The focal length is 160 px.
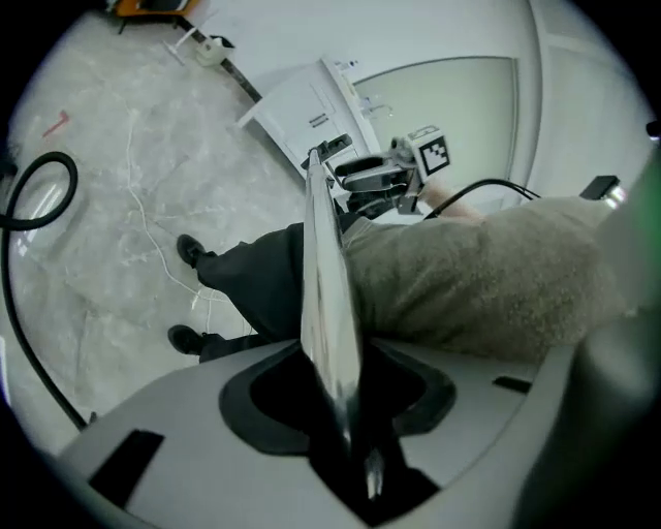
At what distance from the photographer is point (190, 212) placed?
586 millimetres

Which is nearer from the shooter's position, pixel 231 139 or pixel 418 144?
pixel 418 144

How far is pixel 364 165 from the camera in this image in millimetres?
259

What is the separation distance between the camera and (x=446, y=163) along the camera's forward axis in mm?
193

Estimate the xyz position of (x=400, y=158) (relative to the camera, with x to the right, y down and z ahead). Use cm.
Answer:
(11.1, -17.3, 21.4)

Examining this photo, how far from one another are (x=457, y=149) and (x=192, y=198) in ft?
7.743

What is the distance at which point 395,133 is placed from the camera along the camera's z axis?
1.261 meters

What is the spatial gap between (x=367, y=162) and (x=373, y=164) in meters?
0.012

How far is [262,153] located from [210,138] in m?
0.446

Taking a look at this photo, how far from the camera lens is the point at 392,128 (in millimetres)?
1219

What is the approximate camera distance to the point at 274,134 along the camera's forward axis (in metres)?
0.920

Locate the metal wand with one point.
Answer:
[325, 289]

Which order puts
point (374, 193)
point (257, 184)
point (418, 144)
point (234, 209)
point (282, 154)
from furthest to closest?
1. point (282, 154)
2. point (257, 184)
3. point (234, 209)
4. point (374, 193)
5. point (418, 144)

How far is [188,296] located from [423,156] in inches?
35.67

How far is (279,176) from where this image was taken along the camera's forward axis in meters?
1.182

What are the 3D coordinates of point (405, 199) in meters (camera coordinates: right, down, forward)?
(0.133, -0.117, 0.256)

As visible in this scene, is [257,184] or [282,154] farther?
[282,154]

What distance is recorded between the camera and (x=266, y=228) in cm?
101.5
